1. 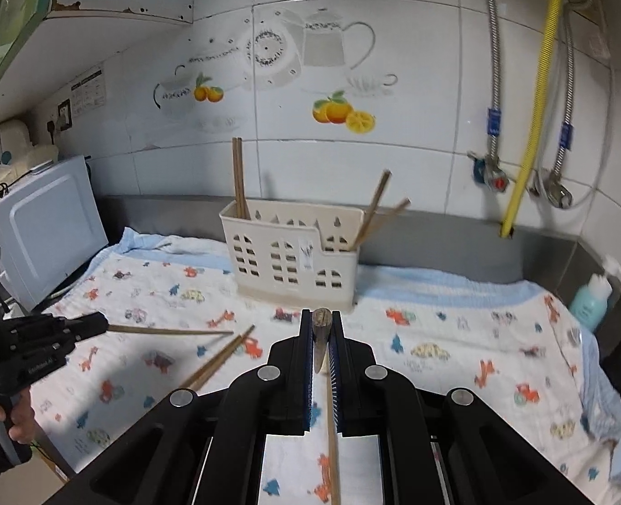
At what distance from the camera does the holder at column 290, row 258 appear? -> 37.5 centimetres
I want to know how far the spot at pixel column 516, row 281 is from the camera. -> 44.2 centimetres
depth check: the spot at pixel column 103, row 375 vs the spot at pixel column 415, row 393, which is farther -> The spot at pixel column 103, row 375
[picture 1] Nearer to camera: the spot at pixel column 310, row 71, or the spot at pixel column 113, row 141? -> The spot at pixel column 310, row 71
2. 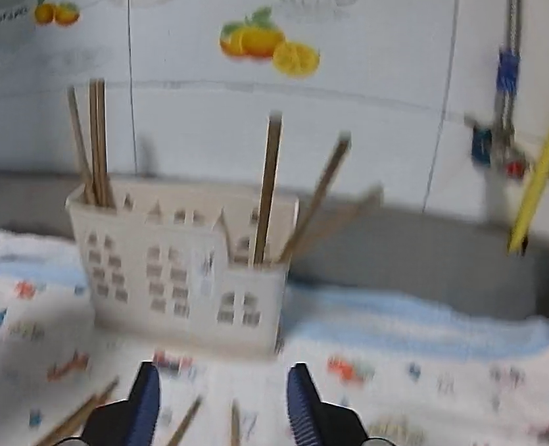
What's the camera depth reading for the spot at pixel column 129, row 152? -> 44.7 centimetres
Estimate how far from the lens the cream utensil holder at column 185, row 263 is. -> 31.6 centimetres
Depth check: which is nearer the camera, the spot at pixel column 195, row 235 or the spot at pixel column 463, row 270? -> The spot at pixel column 195, row 235
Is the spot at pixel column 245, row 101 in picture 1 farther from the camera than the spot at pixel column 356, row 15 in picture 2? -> Yes
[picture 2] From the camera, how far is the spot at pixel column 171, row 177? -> 45.5 centimetres
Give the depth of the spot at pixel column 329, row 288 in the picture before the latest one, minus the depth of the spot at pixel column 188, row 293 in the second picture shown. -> 6.0 centimetres
